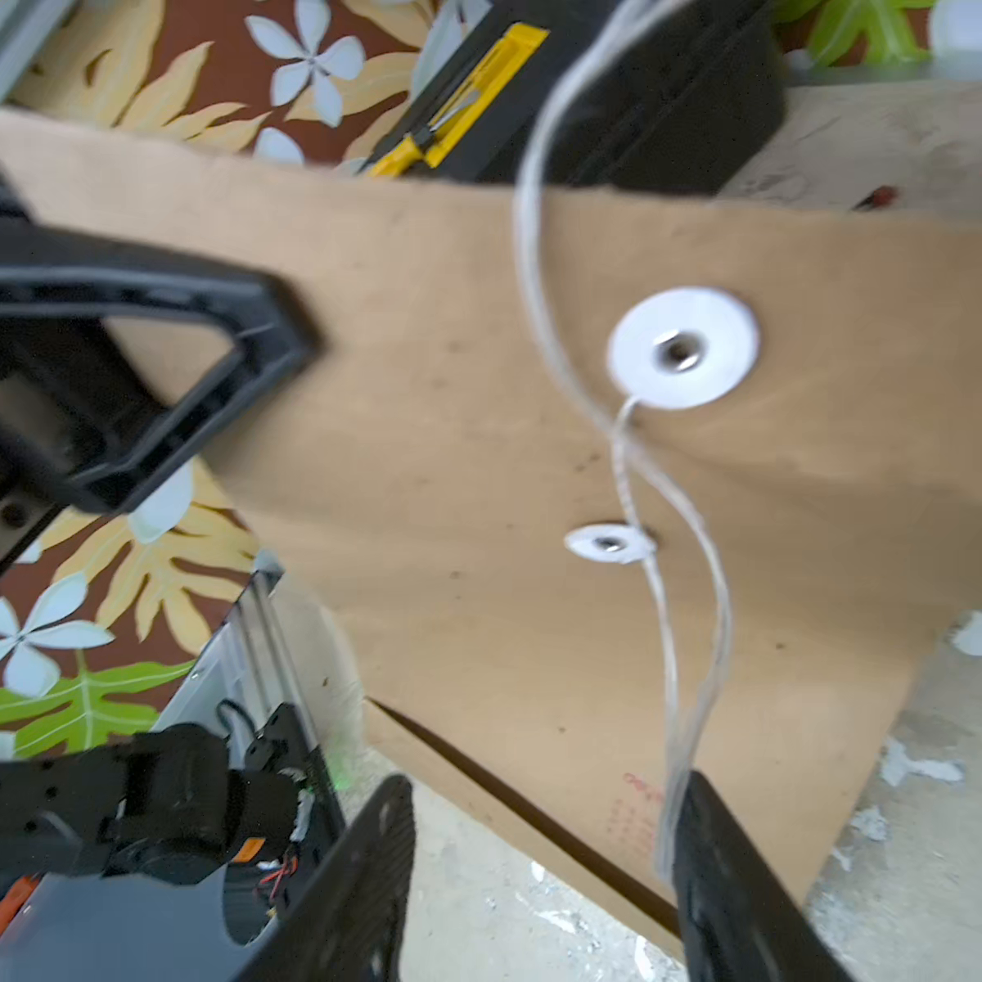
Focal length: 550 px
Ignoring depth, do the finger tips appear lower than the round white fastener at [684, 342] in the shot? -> Yes.
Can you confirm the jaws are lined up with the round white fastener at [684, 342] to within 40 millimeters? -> no
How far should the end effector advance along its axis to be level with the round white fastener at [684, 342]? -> About 1.1 inches, forward only.
